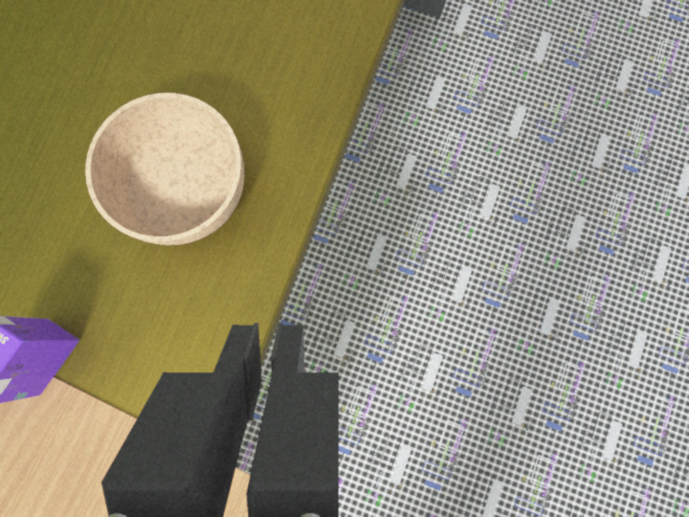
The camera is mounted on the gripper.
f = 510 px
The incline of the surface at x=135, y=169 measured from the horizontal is 0 deg.
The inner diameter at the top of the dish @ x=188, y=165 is 3 inches.
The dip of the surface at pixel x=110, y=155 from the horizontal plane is 80 deg.
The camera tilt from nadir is 9 deg.
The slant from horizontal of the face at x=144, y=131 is 71 deg.
